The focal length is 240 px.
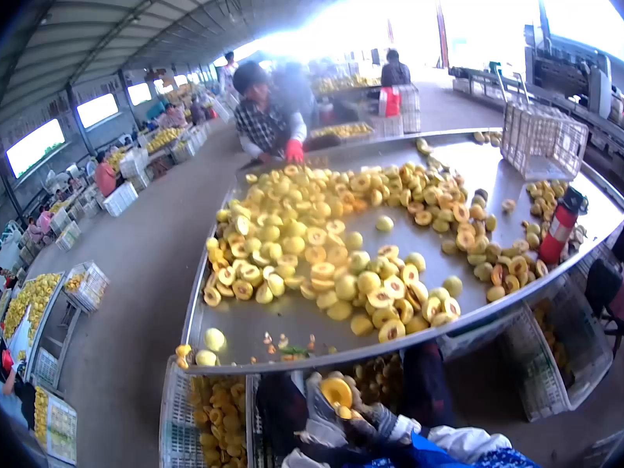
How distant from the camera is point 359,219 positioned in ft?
2.868

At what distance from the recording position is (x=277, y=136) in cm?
154.8

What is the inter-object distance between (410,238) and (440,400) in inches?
20.40

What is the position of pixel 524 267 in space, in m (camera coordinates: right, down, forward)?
(0.587, 0.098, 0.468)

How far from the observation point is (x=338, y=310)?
1.922 feet

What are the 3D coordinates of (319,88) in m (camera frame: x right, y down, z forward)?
(0.096, -2.057, 2.963)

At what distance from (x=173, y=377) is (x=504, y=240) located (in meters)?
1.563

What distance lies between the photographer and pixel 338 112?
3.080 meters

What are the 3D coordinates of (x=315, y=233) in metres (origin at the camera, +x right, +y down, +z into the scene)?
(0.011, 0.000, 0.785)

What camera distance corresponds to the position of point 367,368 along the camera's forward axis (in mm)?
625

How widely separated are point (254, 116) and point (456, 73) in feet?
18.123

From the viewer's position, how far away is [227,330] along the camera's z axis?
0.647 metres

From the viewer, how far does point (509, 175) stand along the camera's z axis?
3.309 feet

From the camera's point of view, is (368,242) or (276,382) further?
(368,242)

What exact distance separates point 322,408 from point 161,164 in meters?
4.136

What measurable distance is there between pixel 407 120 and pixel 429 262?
2193mm

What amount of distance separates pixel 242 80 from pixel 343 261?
1092 millimetres

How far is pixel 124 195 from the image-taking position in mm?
2651

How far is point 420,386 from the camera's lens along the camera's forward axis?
414mm
